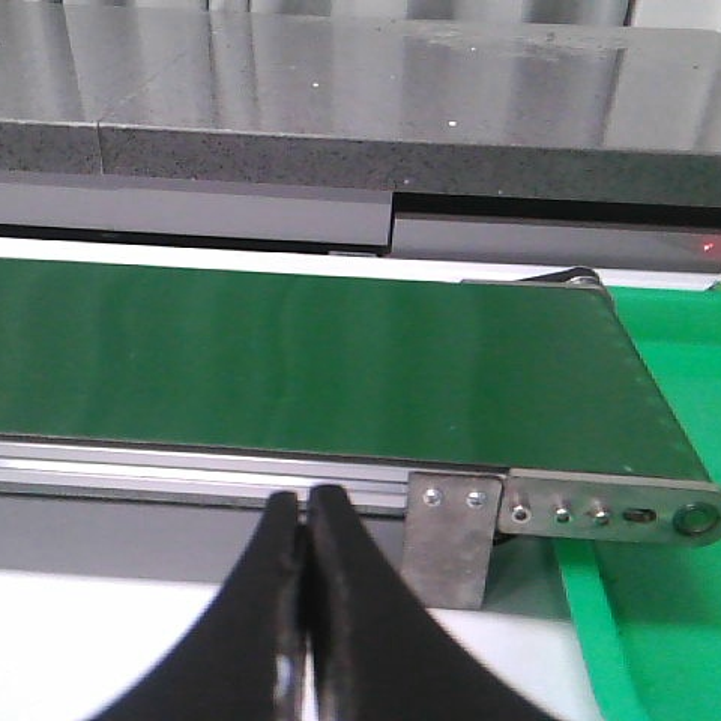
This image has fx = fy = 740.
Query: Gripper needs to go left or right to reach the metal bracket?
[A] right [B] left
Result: [A] right
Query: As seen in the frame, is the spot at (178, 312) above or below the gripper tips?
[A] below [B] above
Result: [B] above
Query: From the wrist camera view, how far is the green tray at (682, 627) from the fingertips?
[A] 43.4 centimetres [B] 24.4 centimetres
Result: [B] 24.4 centimetres
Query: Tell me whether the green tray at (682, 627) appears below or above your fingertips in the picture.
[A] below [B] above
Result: [A] below
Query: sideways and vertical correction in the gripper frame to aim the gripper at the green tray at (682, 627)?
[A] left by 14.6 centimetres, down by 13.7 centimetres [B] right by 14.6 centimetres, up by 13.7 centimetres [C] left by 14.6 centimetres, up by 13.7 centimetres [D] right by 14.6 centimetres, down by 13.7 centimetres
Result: [D] right by 14.6 centimetres, down by 13.7 centimetres
